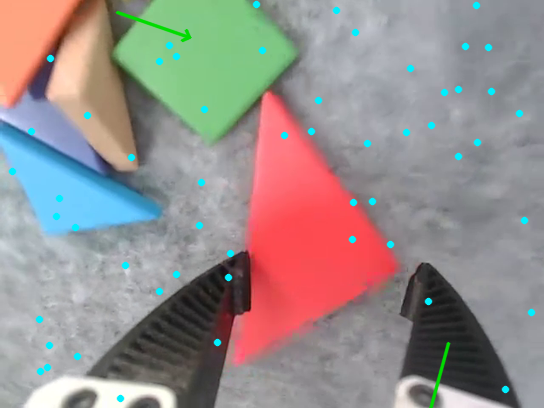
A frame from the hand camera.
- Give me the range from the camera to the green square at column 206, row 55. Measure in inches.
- 4.1 inches
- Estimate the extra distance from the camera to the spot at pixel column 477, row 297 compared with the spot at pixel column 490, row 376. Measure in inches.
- 2.5 inches
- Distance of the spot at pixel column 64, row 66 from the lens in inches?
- 3.7 inches
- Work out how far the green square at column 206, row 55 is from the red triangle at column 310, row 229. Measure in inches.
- 2.4 inches
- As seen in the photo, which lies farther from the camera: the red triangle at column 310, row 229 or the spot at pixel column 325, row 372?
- the spot at pixel column 325, row 372
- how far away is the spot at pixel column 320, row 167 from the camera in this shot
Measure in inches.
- 4.6 inches
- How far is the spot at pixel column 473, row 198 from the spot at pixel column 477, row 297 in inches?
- 1.6 inches
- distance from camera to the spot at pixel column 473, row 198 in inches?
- 5.0 inches
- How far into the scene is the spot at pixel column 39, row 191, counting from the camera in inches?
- 4.4 inches
